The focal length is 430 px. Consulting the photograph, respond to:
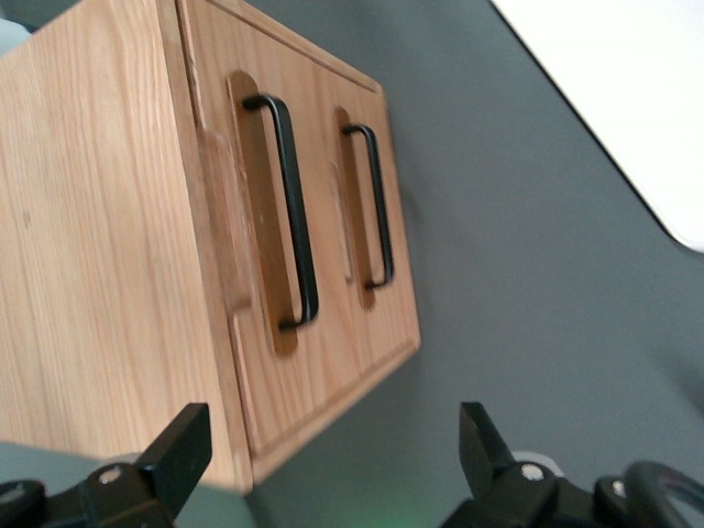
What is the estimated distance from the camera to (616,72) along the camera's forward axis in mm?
415

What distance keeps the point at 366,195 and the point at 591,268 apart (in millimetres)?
252

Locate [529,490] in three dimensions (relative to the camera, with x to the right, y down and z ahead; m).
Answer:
(0.037, 0.048, 0.089)

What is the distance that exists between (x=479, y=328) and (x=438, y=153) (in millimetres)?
218

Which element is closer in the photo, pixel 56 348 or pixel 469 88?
pixel 56 348

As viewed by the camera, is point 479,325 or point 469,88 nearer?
point 469,88

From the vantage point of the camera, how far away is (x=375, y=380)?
44.2 cm

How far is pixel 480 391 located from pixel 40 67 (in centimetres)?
53.8

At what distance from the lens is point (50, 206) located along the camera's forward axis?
32.9 cm

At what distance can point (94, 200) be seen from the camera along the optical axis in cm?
30.0

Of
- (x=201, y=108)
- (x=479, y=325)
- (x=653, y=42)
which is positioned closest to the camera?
(x=201, y=108)

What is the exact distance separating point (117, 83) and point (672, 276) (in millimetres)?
507

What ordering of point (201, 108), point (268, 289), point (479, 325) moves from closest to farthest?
point (201, 108), point (268, 289), point (479, 325)

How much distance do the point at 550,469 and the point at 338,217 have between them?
32.2 centimetres

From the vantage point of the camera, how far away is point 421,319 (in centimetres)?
55.1

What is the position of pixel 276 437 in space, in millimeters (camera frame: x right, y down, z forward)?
(-57, 123, 302)

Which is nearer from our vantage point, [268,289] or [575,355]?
[268,289]

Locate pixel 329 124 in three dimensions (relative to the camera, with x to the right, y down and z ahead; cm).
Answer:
(-2.6, -13.1, 39.7)

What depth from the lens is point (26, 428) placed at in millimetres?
396

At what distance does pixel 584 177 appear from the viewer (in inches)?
17.36

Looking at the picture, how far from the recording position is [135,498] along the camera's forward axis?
0.086 metres

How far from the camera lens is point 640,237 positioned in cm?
42.5

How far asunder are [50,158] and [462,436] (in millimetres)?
354
